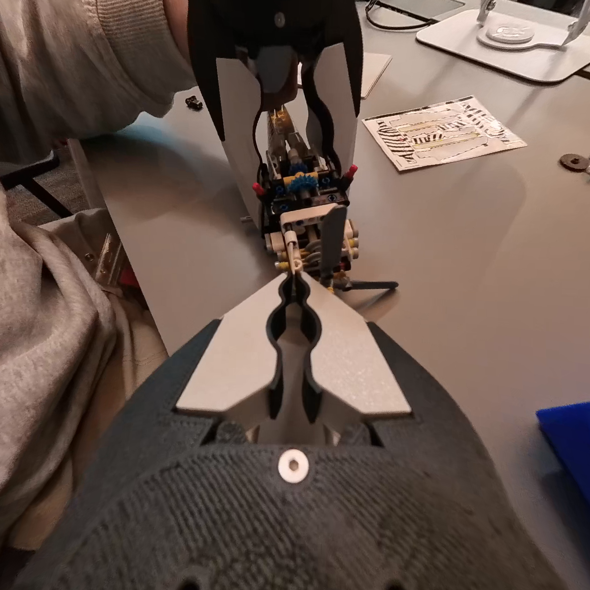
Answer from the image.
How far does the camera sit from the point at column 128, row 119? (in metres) roughly 0.269 metres
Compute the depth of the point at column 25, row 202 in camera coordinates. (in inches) roughly 51.7 inches
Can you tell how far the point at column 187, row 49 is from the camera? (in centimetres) roughly 19.4 centimetres
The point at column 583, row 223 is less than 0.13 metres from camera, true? nope
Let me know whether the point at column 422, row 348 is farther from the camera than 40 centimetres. nope
